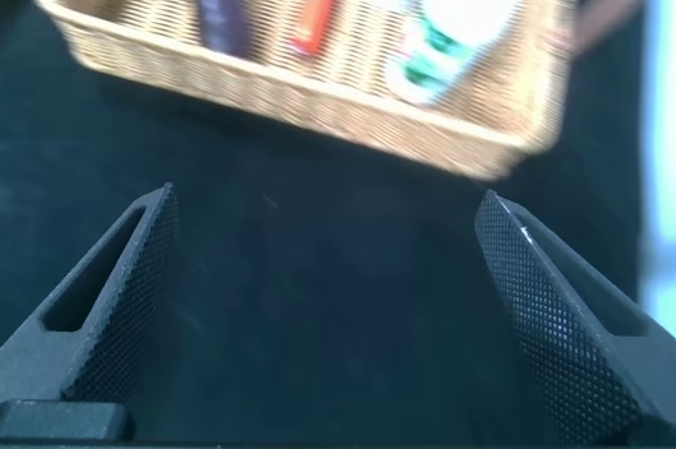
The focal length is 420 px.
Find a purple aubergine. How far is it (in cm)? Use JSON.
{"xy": [224, 26], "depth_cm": 33.5}
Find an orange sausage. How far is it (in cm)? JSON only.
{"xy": [317, 21], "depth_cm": 36.3}
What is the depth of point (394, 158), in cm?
36.5
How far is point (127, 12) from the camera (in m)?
0.38
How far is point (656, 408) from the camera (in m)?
0.07
